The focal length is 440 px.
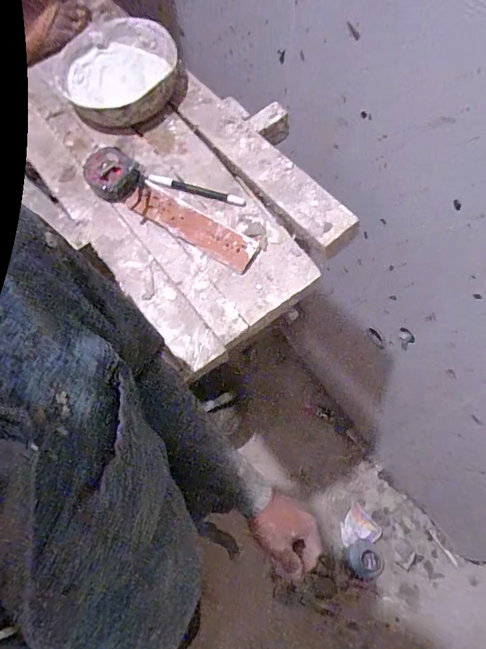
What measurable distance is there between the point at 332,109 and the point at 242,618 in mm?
1405

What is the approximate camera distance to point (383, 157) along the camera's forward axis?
695 mm

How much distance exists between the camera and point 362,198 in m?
0.79

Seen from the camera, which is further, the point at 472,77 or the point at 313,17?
the point at 313,17

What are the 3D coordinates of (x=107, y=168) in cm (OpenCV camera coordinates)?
(-18.6, -21.3, 60.7)

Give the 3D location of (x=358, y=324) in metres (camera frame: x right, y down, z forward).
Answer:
(0.276, 0.001, 1.053)

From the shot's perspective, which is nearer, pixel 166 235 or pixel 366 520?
pixel 166 235

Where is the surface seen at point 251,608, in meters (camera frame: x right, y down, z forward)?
(0.025, 0.873, 1.363)

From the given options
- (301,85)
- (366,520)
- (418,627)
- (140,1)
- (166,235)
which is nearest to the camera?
(166,235)

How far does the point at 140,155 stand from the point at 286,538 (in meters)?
0.57

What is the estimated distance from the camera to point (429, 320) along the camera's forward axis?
82.4 cm

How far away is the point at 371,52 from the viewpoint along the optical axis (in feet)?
1.99

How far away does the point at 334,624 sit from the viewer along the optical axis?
129.5 centimetres

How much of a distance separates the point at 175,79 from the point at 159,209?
23.3 centimetres

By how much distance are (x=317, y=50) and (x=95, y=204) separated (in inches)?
16.65

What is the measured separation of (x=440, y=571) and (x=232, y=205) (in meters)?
1.27

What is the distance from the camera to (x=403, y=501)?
142.8cm

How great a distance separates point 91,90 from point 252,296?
431 millimetres

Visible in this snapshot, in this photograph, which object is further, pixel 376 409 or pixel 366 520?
pixel 366 520

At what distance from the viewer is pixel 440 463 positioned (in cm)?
113.1

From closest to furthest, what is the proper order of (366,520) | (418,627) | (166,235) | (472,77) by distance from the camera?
(472,77), (166,235), (418,627), (366,520)

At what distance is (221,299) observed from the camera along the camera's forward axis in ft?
1.86

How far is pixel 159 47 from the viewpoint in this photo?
2.292 feet
